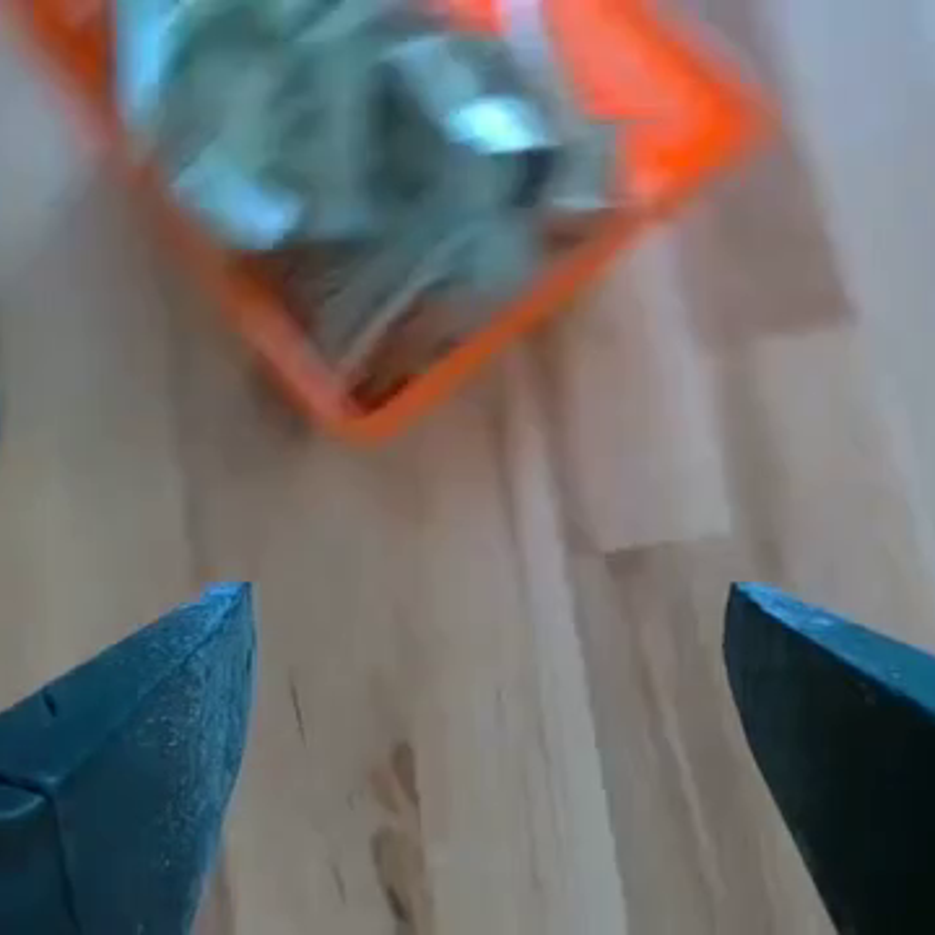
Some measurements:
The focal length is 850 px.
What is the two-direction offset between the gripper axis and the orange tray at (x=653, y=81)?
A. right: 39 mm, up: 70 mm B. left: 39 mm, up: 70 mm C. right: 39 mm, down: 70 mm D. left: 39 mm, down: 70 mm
A
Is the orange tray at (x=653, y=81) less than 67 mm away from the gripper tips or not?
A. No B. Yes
A
